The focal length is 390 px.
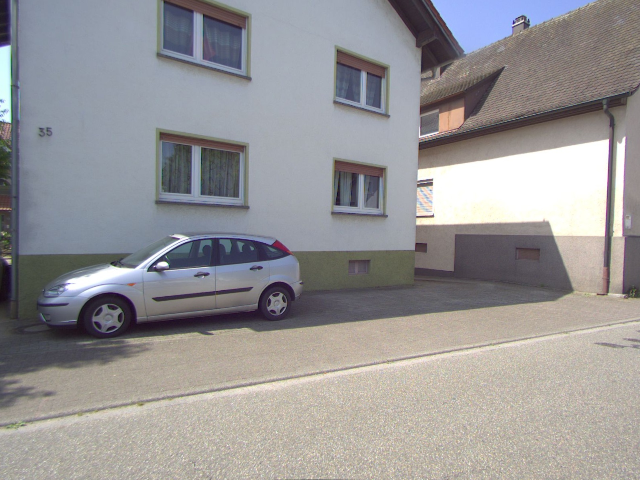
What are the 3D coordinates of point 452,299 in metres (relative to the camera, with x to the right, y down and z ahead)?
(3.11, 1.34, 9.25)

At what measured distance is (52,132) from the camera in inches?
264

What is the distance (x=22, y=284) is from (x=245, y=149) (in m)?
4.80

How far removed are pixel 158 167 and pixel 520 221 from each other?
11.4m

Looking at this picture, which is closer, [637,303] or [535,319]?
[535,319]

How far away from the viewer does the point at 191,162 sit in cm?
829

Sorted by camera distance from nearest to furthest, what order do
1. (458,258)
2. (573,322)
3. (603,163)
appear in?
(573,322) → (603,163) → (458,258)

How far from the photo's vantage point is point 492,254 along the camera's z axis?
1414 cm

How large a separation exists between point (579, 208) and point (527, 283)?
2623mm

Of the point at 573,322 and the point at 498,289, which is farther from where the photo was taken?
the point at 498,289

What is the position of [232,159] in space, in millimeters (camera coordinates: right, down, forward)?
(-2035, -1804, 9116)

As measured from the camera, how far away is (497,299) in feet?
30.9

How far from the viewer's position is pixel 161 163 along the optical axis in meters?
8.10

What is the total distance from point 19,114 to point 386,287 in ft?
28.5

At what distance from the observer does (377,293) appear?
973cm

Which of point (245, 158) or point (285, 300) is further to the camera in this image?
point (245, 158)

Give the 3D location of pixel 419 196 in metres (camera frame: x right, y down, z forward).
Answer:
(4.31, -1.80, 17.07)

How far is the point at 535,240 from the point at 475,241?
2202mm

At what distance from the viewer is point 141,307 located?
570cm

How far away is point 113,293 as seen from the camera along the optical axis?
564 cm

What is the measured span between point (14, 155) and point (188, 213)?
295cm

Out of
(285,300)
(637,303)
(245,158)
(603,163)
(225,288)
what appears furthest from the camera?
(603,163)

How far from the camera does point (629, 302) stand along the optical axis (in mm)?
9645
